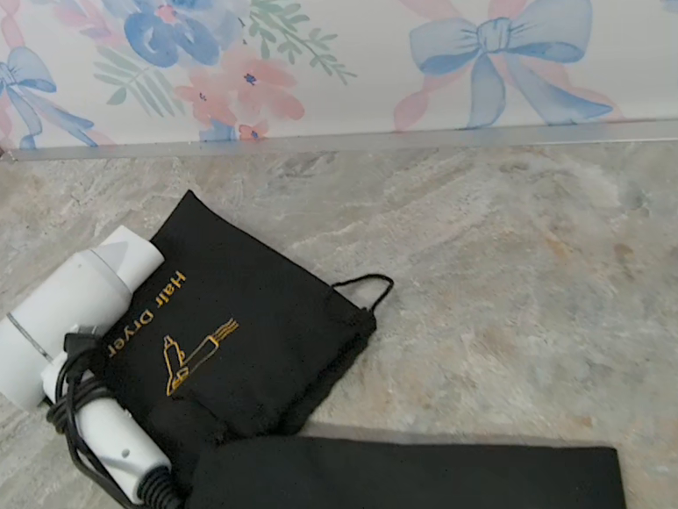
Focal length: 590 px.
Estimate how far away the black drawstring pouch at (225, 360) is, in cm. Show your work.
Physical size ≈ 18.7 cm
Edge pixels: (173, 471), (277, 252)
Size in the image = √((277 − 173)² + (471 − 252)²) = 242 px
Depth = focal length × physical size / size in the image = 590 × 18.7 / 242 = 45.6 cm
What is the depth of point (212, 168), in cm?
66.3
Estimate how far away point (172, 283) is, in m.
0.545
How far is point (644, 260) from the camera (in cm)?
42.7
